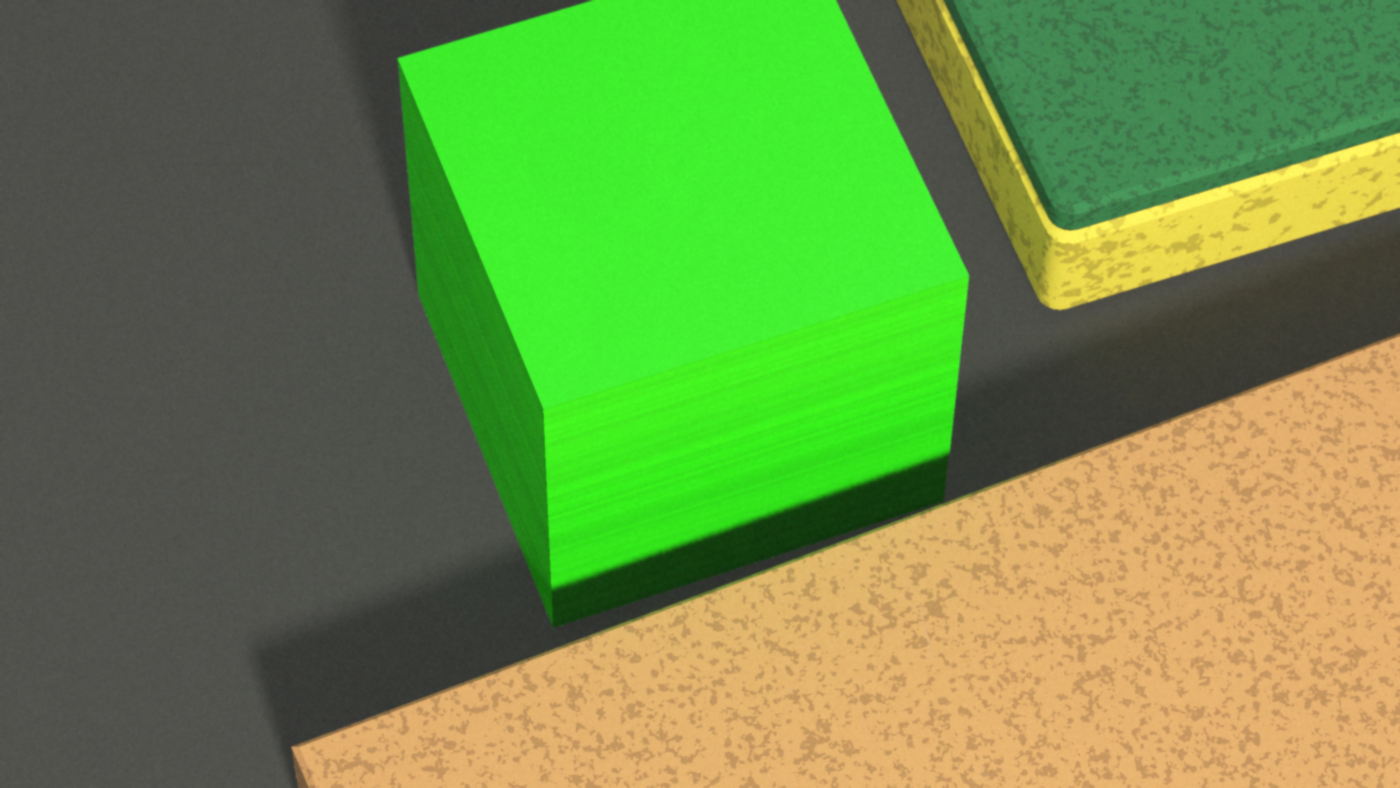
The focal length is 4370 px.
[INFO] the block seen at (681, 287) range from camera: 53.8 cm
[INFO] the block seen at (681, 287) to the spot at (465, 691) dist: 5.7 cm
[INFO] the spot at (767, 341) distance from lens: 53.5 cm
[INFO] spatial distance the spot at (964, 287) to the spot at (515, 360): 5.6 cm
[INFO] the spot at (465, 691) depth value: 54.5 cm
